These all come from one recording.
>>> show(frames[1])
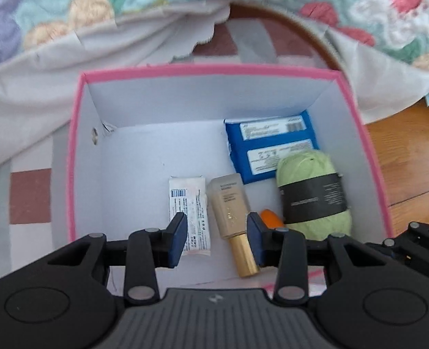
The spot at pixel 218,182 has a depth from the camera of 10.9in.
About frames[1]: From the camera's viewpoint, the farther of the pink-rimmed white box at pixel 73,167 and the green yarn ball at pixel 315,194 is the green yarn ball.
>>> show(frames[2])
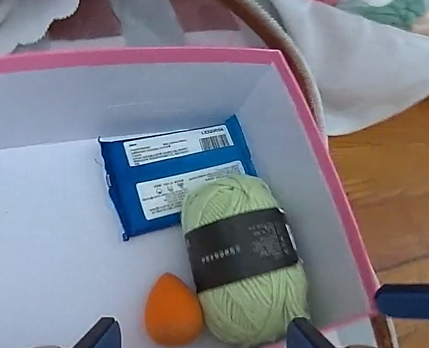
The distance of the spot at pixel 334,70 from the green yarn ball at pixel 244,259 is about 7.9in.
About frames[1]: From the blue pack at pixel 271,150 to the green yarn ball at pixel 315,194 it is 3.6in.
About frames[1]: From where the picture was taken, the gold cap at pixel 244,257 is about 10.3in away.
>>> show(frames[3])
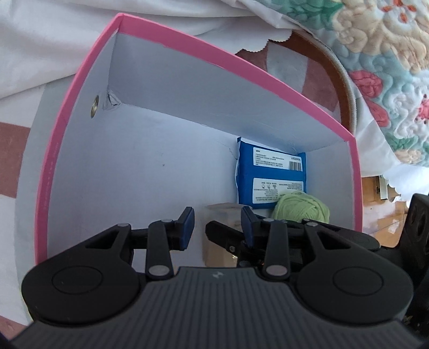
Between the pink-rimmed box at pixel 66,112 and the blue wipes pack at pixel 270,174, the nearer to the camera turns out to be the pink-rimmed box.
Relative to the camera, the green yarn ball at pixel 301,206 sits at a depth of 8.1in.
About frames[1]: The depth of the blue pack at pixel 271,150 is 12.4in.
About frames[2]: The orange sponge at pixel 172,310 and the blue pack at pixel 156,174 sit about 4.4in from each other.
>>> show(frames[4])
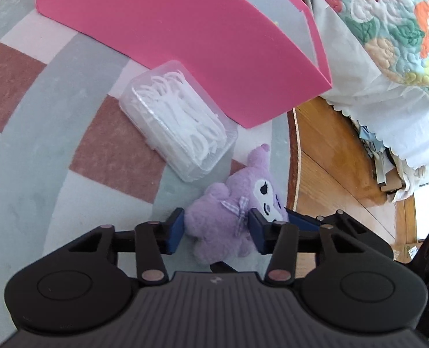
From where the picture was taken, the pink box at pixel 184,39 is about 5.7in away.
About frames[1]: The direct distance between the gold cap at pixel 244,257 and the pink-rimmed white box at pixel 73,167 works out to 7.5in.
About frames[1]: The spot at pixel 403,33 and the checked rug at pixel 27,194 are 19.7in apart.
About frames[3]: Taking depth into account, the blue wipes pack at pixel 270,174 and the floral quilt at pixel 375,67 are 7.3in apart.
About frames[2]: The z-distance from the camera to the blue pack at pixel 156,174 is 14.3in.
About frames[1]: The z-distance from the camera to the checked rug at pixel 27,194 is 10.2in.
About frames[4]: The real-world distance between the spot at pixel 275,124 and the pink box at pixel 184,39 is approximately 7.0in.
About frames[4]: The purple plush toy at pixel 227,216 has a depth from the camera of 6.1in.
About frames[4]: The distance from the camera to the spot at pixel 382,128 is 18.1in.
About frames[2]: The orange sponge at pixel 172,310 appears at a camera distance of 12.0in.
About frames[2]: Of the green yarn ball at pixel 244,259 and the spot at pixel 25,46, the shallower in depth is the green yarn ball at pixel 244,259.
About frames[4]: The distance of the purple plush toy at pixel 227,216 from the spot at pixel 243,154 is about 3.7in.
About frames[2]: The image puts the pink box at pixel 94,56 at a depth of 11.4in.
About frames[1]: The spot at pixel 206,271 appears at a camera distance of 10.8in.
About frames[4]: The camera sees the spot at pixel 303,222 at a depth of 7.5in.
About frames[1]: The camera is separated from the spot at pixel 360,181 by 10.0in.
